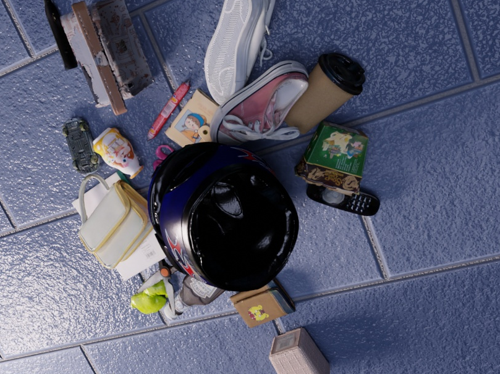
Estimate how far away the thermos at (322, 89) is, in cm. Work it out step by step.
Edges: (347, 55), (303, 134)
Physical size across the line of sight: about 15.6 cm
Size in the image = sqrt((347 - 303)^2 + (134 - 55)^2) = 90 px
Focal length: about 570 px
Distance from the camera = focal length * physical size / size in the image = 570 * 15.6 / 90 = 98.8 cm
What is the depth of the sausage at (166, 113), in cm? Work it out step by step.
Edges: (188, 81), (147, 138)
Physical size across the line of sight: about 13.7 cm
Size in the image = sqrt((188 - 147)^2 + (138 - 81)^2) = 70 px
Distance from the camera = focal length * physical size / size in the image = 570 * 13.7 / 70 = 111.6 cm
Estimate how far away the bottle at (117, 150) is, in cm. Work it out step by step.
Edges: (100, 134), (138, 173)
Physical size across the line of sight: about 11.0 cm
Size in the image = sqrt((138 - 100)^2 + (173 - 134)^2) = 54 px
Distance from the camera = focal length * physical size / size in the image = 570 * 11.0 / 54 = 116.1 cm
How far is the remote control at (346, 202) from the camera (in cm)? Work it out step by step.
Edges: (306, 187), (379, 208)
Physical size across the line of sight: about 14.3 cm
Size in the image = sqrt((379 - 306)^2 + (208 - 187)^2) = 76 px
Distance from the camera = focal length * physical size / size in the image = 570 * 14.3 / 76 = 107.2 cm
